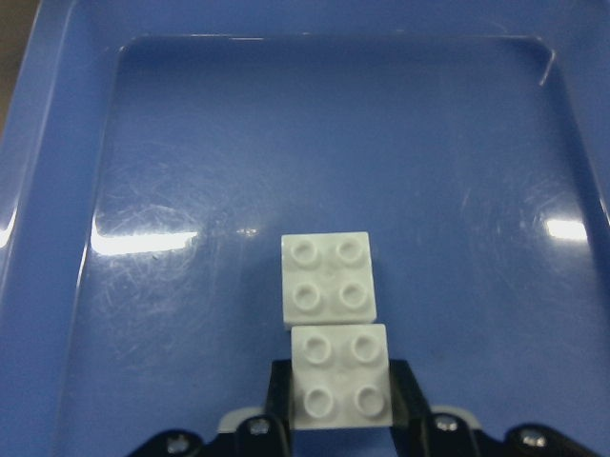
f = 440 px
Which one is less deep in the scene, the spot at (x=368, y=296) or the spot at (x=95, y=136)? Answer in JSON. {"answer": "spot at (x=368, y=296)"}
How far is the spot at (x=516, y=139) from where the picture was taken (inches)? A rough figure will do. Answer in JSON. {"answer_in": 8}
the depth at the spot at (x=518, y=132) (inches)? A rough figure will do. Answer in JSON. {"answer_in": 8}
